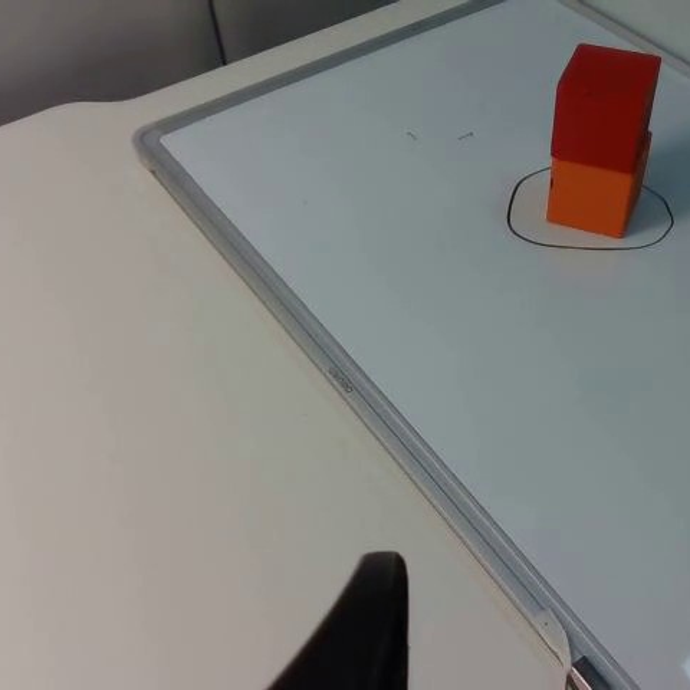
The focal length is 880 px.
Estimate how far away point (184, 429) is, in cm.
48.2
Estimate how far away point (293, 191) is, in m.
0.608
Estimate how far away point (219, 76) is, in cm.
71.2
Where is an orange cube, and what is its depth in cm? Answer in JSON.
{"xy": [597, 194], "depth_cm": 54.5}
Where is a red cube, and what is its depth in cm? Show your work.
Pixel: (604, 98)
Endpoints: (591, 164), (614, 49)
Size in pixels = √((614 - 591)² + (164 - 49)²) = 117 px
Real size ≈ 6.7 cm
Distance from the camera = focal length × real size / size in pixels = 880 × 6.7 / 117 = 50.4 cm
